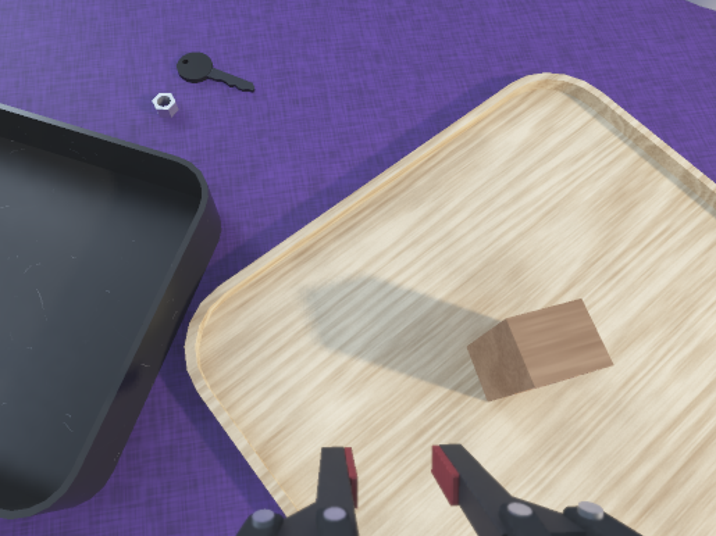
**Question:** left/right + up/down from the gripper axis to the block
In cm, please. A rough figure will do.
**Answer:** Translate 7 cm to the right and 2 cm up.

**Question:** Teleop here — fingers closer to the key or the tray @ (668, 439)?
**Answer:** Looks like the tray.

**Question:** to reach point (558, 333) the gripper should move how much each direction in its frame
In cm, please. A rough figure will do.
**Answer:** That's 8 cm to the right, 3 cm up and 5 cm forward.

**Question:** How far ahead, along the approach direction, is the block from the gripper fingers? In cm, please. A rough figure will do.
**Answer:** Approx. 5 cm.

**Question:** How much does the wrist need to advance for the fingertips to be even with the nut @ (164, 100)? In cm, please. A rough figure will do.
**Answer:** 17 cm.

